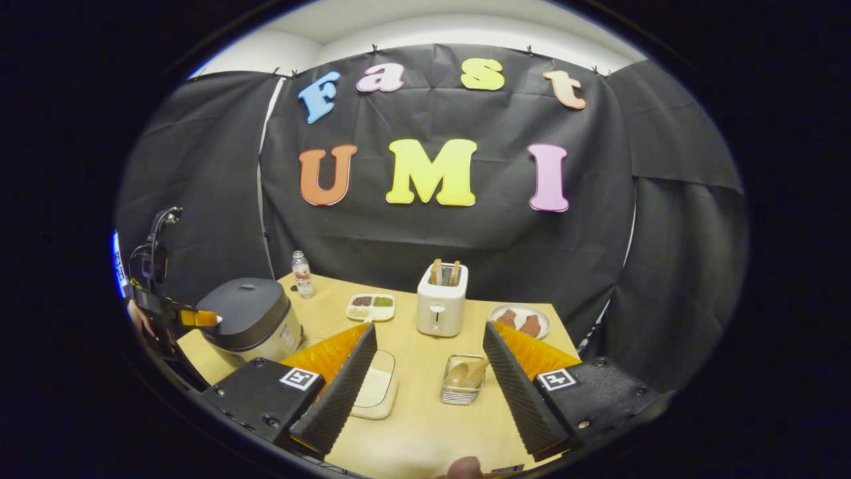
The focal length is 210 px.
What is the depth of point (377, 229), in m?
0.873
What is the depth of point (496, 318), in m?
0.605
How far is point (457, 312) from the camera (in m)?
0.519
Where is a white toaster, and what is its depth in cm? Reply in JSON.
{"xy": [439, 297], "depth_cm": 50.5}
